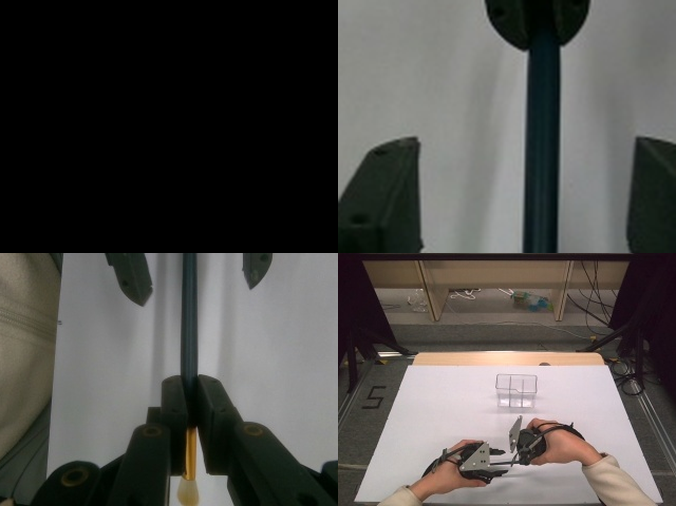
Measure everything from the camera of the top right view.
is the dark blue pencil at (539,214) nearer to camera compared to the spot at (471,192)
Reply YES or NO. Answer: YES
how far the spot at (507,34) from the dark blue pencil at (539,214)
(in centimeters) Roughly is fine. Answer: About 5 centimeters apart.
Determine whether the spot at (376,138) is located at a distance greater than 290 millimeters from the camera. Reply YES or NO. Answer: NO
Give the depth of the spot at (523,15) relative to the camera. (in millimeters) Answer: Estimated at 126 millimeters.
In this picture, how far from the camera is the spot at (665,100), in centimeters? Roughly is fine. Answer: About 18 centimeters from the camera.
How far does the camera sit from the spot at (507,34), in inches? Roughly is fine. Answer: About 5 inches from the camera.
